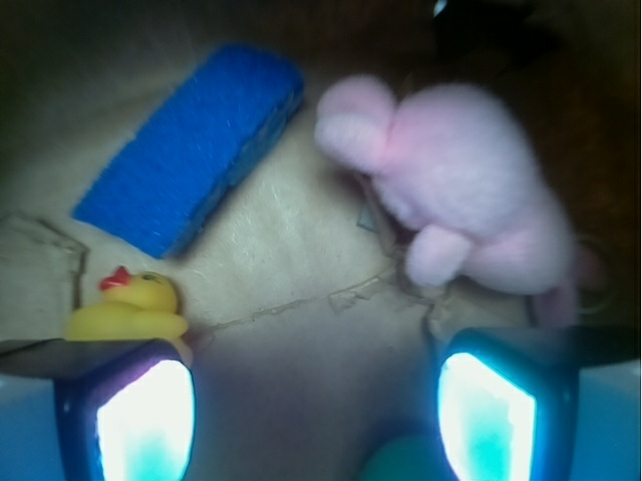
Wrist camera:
Measure the pink plush animal at pixel (461, 190) to the blue foam block at pixel (190, 145), straight line. Give it in centimetres. Answer in JSON.
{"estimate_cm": 7}
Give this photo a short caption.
Toys and a blue block between gripper fingers
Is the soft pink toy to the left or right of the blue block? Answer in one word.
Right
How far apart are the spot at pixel (437, 167) and the yellow duck at pixel (131, 309) in real space, point to point? Give it in centimetres. Answer in JSON.
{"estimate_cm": 8}
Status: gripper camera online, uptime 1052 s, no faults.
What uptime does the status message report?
1052 s
Depth ordering question: the spot at pixel (156, 23) in front of the pink plush animal at pixel (461, 190) relative to the camera? Answer in JSON.
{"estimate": false}
Check whether the spot at pixel (597, 139) lies at a greater depth than the spot at pixel (437, 167). Answer in JSON.
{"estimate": true}
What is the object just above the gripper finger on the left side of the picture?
It is a yellow rubber duck with a red beak.
